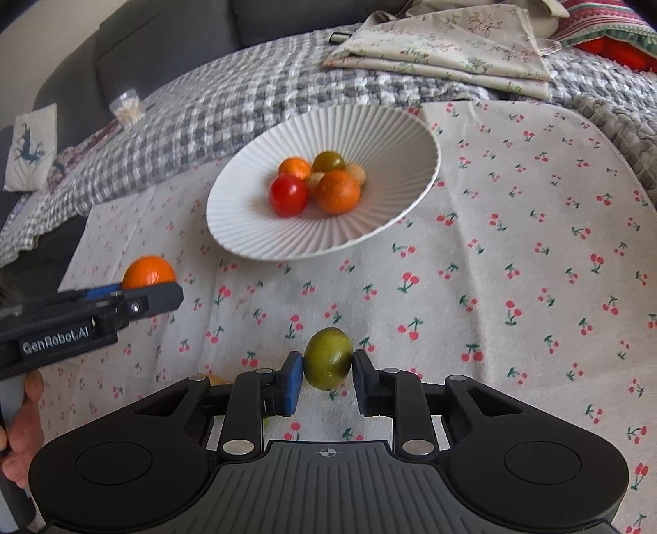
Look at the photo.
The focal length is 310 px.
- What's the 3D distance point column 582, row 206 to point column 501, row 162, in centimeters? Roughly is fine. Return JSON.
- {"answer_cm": 9}
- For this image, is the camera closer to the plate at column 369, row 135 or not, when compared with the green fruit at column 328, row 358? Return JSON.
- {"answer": false}
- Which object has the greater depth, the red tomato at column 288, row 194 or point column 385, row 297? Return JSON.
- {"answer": "red tomato at column 288, row 194"}
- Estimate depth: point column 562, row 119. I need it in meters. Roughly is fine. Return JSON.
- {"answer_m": 0.23}
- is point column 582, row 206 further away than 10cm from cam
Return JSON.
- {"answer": true}
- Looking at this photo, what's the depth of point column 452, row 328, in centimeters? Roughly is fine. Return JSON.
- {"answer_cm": 19}
